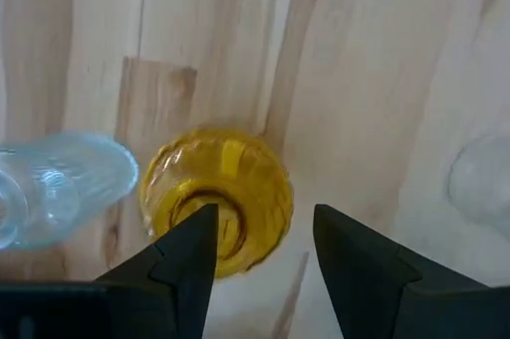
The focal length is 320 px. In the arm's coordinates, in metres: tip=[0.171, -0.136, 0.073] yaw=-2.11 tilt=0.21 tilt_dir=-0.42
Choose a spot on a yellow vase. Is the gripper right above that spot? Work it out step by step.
Yellow vase: pixel (217, 166)
Spot straight below the gripper: (269, 211)
Error right in the image ≈ -0.018 m
Error up in the image ≈ 0.017 m
Image right, in the arm's axes = (cos(yaw), sin(yaw)) = (cos(-2.11), sin(-2.11)) = (-0.513, -0.858)
Image up, in the arm's axes = (-sin(yaw), cos(yaw)) = (0.858, -0.513)
Move = error right * image right + error up * image up = -0.018 * (-0.513, -0.858) + 0.017 * (0.858, -0.513) = (0.024, 0.007) m
Target = tip + move = (0.171, -0.136) + (0.024, 0.007) = (0.195, -0.129) m
Distance to move = sqrt(0.024^2 + 0.007^2) = 0.025 m
Lined up (within 0.02 m)? 0.025 >= 0.02, so no
